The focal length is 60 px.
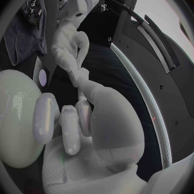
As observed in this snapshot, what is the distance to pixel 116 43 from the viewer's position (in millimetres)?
1964

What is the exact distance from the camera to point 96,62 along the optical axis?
1312 mm

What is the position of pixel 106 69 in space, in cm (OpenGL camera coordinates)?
(22.6, 50.6, -131.2)

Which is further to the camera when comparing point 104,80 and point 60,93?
point 104,80

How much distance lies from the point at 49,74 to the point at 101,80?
83.8cm

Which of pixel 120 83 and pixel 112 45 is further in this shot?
pixel 112 45

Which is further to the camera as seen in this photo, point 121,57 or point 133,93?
point 121,57

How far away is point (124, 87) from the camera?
1.215 m

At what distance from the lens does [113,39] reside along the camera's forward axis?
2.091m

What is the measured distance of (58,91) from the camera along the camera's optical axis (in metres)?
0.684

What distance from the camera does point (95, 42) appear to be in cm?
200.0

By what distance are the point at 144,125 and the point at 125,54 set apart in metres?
1.672

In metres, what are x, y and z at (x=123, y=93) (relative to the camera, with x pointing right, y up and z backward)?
(0.507, 0.050, -1.096)

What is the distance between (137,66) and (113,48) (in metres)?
1.312

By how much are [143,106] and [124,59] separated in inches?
48.23

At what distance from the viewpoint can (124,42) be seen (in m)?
1.613

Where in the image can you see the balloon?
(12,123)

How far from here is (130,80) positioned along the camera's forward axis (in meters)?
1.418
